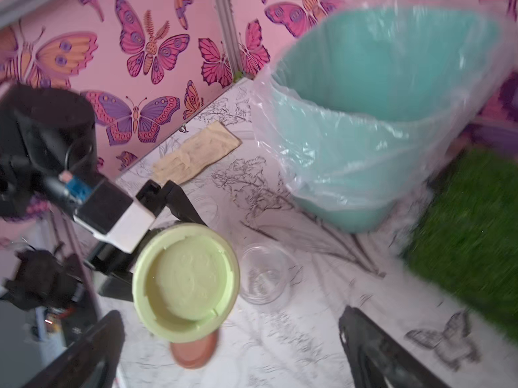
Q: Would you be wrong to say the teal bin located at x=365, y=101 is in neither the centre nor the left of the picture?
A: no
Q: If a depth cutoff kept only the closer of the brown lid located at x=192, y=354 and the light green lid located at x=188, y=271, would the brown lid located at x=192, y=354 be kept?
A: no
